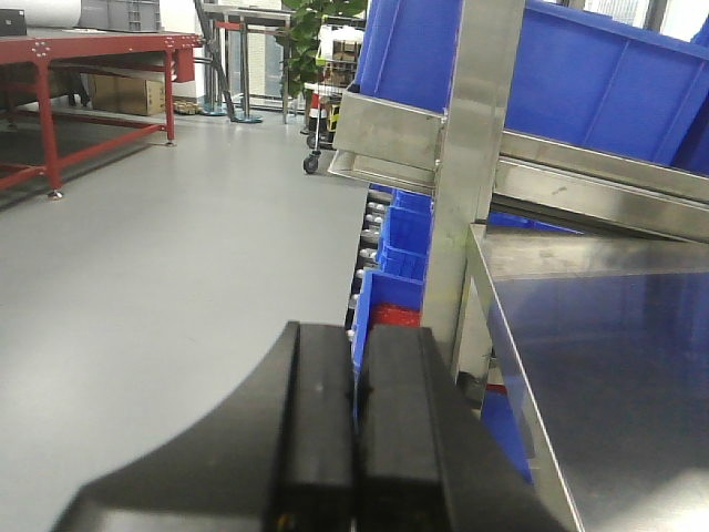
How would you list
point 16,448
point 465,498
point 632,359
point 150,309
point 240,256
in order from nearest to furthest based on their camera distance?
point 465,498 < point 632,359 < point 16,448 < point 150,309 < point 240,256

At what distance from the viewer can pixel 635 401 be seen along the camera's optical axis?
34.2 centimetres

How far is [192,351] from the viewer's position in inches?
59.67

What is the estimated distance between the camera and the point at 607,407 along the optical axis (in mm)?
335

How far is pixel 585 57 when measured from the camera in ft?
2.266

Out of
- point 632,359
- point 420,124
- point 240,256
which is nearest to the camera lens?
point 632,359

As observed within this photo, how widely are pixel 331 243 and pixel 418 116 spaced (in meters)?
1.673

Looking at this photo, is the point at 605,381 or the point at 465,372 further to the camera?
the point at 465,372

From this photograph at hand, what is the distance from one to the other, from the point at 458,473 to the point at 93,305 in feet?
6.010

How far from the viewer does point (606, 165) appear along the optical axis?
65.3 cm

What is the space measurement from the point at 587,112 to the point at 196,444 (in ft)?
2.482

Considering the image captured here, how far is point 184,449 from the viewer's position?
0.072 m

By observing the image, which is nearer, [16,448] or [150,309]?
[16,448]

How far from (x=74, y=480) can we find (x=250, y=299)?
796 millimetres

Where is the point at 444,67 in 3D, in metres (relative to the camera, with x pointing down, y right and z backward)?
(-0.220, 0.129, -0.692)

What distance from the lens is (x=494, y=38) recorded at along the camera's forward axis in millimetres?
557

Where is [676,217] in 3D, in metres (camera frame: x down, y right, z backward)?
(-0.028, 0.391, -0.647)

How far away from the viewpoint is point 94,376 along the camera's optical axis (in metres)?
1.394

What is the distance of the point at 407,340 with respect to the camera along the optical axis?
105 millimetres

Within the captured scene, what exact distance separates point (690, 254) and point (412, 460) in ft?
2.141

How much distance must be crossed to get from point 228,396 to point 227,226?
2355 millimetres

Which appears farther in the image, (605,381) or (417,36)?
(417,36)

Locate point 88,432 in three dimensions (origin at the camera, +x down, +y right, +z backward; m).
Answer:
(0.419, -0.556, -1.209)
